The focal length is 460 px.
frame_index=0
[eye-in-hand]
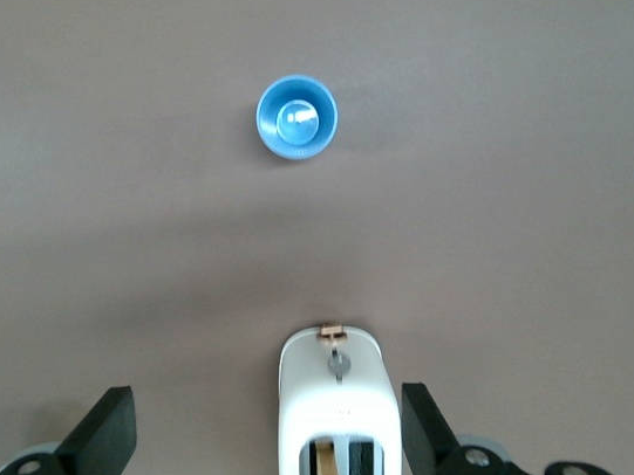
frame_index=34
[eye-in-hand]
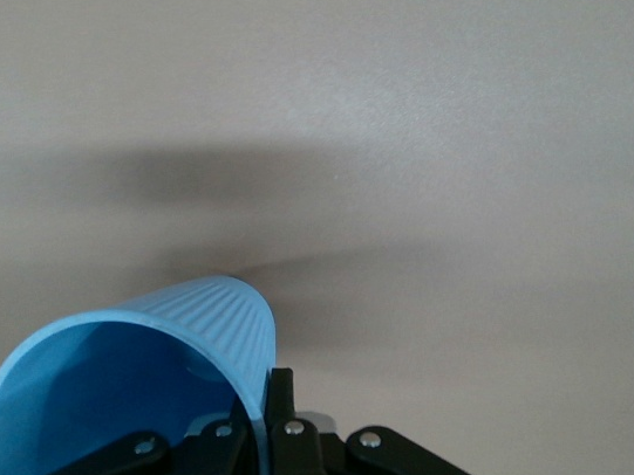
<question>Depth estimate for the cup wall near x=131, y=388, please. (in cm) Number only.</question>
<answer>19.3</answer>
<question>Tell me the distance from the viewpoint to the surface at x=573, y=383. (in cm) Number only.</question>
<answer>26.3</answer>
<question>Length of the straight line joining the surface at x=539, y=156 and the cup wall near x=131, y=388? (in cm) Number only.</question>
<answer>22.5</answer>
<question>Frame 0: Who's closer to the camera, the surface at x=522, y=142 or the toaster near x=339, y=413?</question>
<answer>toaster near x=339, y=413</answer>
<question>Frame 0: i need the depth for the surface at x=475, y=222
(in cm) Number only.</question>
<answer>59.1</answer>
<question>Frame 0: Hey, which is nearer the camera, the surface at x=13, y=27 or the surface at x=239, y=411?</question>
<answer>surface at x=13, y=27</answer>
